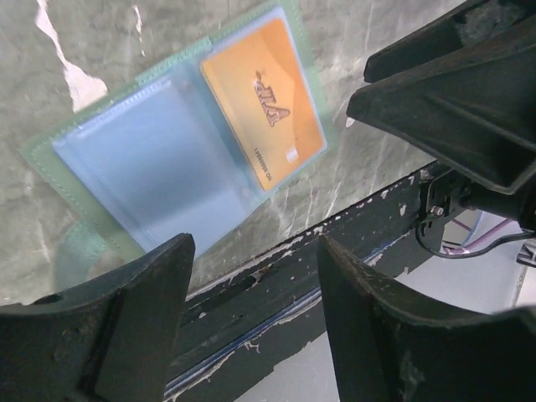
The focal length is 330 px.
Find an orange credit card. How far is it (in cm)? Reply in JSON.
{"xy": [254, 77], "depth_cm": 18.0}
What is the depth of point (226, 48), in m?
0.167
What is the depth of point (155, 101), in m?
0.156
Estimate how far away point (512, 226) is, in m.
0.495
